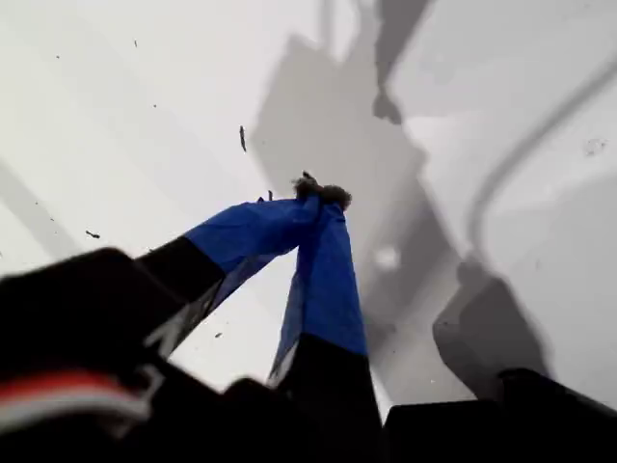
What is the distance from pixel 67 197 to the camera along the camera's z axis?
294 mm

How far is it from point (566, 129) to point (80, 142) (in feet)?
0.793

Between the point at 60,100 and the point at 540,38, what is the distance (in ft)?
0.777

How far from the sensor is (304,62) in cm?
19.6

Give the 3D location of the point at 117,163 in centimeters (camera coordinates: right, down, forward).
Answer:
(-10.5, -3.8, 26.5)

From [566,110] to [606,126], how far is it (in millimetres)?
14

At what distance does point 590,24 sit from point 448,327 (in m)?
0.131

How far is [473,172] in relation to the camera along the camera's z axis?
186 millimetres

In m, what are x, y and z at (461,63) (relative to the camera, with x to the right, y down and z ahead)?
(0.056, -0.061, 0.172)

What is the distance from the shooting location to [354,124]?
198 mm

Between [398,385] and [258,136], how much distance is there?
143 millimetres

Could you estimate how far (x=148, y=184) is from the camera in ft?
0.856

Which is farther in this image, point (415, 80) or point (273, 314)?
point (273, 314)

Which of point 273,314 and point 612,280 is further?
point 273,314

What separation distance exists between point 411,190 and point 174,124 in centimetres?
12.2

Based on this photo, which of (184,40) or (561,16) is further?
(184,40)

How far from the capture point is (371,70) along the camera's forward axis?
186mm

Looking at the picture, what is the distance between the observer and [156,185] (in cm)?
25.9

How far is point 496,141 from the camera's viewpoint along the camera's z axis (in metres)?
0.178

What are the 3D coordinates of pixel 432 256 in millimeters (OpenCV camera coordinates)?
(56, 11, 207)

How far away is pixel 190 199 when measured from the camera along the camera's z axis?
25.3cm
